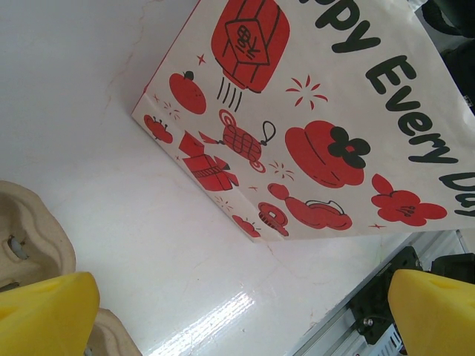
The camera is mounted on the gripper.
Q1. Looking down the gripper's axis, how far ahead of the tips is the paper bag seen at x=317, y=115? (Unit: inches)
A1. Still 3.7 in.

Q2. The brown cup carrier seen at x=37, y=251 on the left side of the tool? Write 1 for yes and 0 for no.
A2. 1

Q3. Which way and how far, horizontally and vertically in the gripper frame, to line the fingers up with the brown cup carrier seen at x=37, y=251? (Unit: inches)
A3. Go 5.8 in left and 2.6 in down.

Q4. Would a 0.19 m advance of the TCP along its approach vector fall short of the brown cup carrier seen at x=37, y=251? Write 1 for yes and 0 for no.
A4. 0

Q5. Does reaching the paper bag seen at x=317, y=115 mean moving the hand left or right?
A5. Right, no doubt.

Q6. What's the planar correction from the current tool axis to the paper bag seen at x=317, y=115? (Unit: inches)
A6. Shift 1.7 in right and 1.3 in up.

